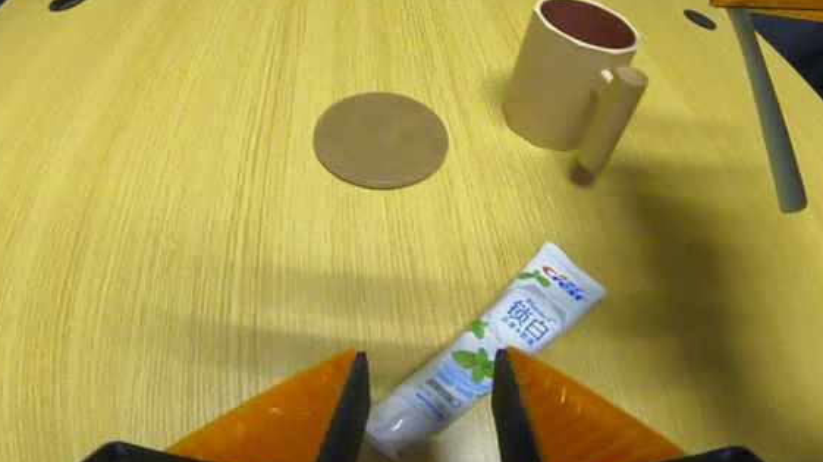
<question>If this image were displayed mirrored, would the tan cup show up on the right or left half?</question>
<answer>left</answer>
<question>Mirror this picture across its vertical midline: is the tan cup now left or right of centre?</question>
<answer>left</answer>
